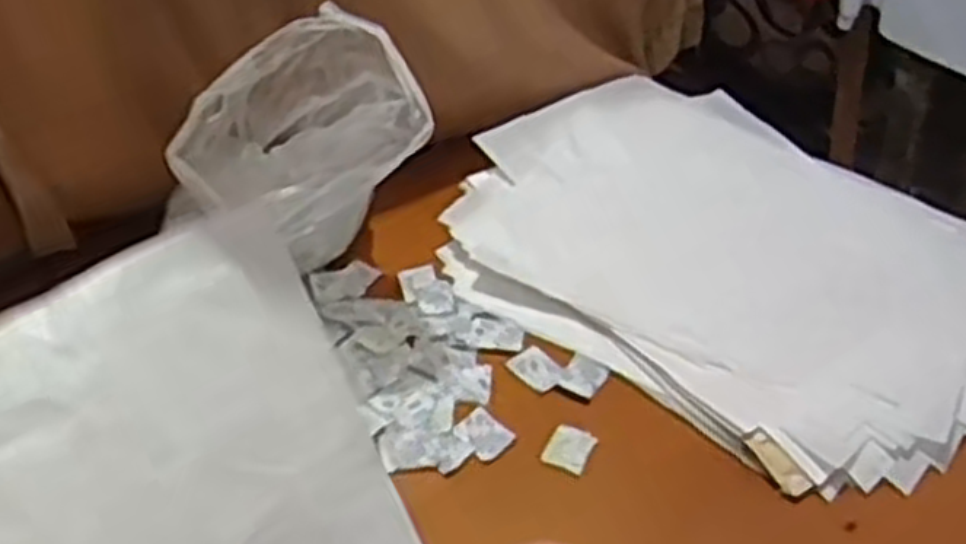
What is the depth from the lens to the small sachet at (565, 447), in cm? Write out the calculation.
Edge pixels: (578, 428), (559, 469)
True span parallel to the image plane ≈ 3.3 cm
Span in pixels = √((578 - 559)² + (469 - 428)²) = 45 px
Focal length ≈ 1090 px
Distance = focal length × true span / span in pixels = 1090 × 3.3 / 45 = 79.9 cm
